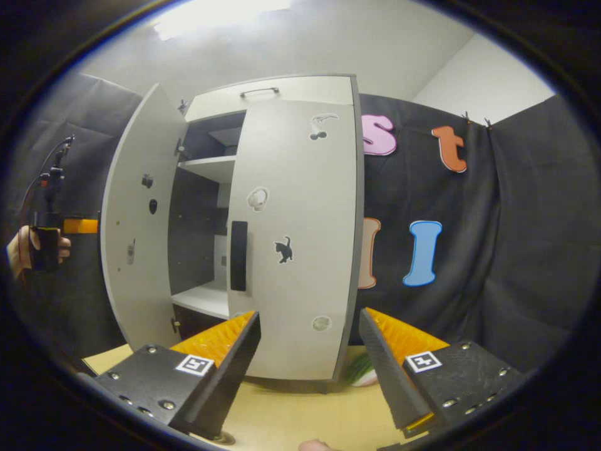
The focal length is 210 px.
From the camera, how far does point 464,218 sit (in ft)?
2.23

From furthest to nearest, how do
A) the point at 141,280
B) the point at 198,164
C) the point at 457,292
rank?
the point at 457,292
the point at 198,164
the point at 141,280

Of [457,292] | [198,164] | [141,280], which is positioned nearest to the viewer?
[141,280]

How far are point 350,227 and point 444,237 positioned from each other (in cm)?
60.0

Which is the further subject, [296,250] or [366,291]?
[366,291]

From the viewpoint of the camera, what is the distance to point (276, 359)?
1.299 feet

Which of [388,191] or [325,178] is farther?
[388,191]

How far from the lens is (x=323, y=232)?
393 millimetres

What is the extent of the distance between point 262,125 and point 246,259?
349 mm

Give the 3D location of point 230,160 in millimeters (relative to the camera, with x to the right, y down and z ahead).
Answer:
(-181, -191, 475)

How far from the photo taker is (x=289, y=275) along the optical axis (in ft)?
1.30

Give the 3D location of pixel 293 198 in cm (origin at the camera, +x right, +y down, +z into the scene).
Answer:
(-1.5, -6.1, 40.3)

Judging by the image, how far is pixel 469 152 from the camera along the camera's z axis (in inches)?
26.22

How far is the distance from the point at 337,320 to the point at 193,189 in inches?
23.67

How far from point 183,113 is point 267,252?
22.60 inches

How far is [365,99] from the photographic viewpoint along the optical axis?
2.414 feet

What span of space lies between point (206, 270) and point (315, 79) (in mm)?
827

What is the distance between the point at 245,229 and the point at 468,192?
0.94 meters

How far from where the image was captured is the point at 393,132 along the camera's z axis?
28.43 inches

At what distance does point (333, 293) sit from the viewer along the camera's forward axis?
38.5cm

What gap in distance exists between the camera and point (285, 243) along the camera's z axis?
1.316ft

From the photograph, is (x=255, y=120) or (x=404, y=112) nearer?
(x=255, y=120)

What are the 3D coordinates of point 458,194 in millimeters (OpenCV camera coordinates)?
(702, -164, 686)
